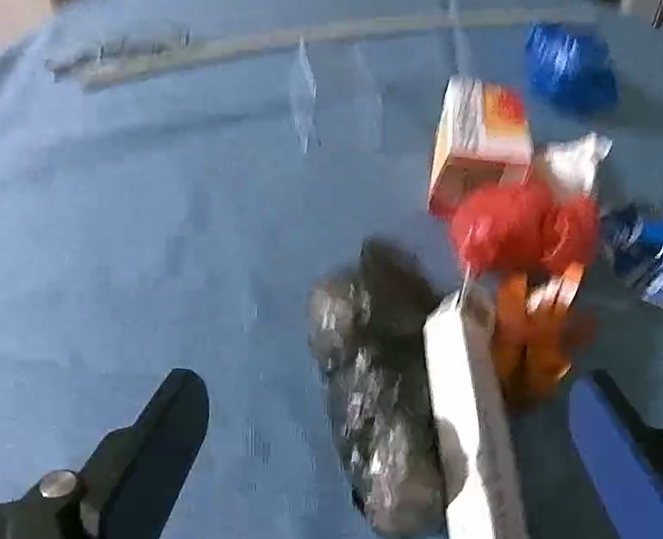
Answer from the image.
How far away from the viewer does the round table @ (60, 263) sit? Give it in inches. 12.2 in
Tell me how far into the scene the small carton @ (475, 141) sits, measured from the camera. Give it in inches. 12.2 in
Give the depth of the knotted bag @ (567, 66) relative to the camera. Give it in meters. 0.384 m
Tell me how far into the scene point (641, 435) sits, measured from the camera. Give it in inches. 3.3 in
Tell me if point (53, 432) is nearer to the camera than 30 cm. yes
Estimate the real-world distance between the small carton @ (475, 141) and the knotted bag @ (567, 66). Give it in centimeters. 15.6 cm
